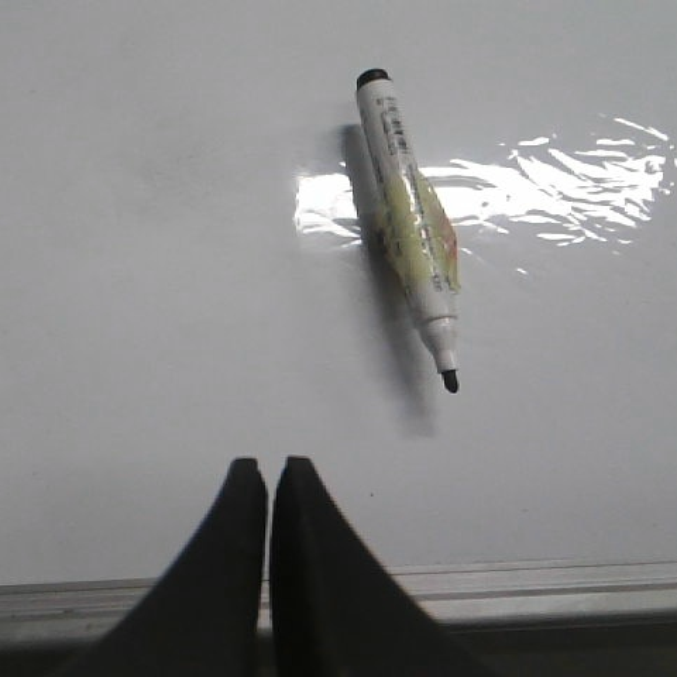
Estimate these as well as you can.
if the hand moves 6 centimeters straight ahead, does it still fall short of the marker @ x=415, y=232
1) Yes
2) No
1
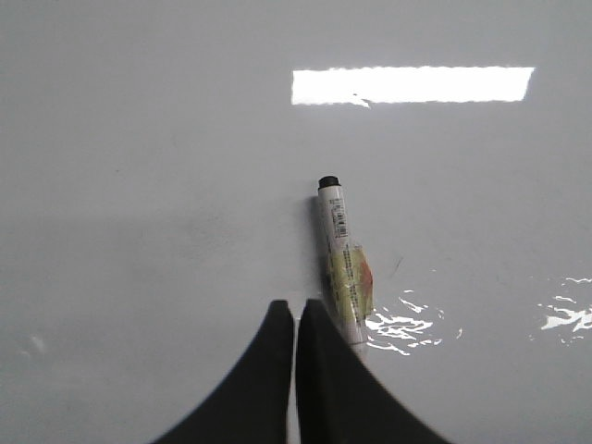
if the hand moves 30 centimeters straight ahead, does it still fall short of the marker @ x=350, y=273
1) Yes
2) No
2
